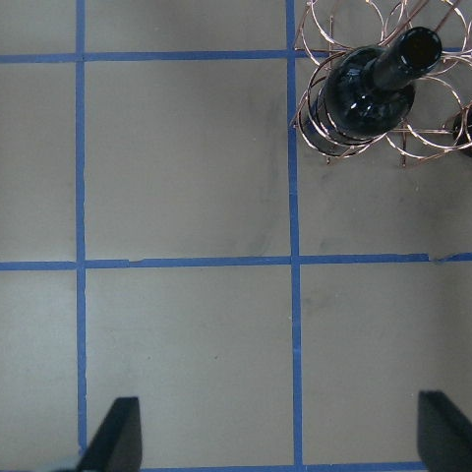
fingertip aim correction toward the bottle at (x=365, y=97):
8.0 centimeters to the right, 14.5 centimeters up
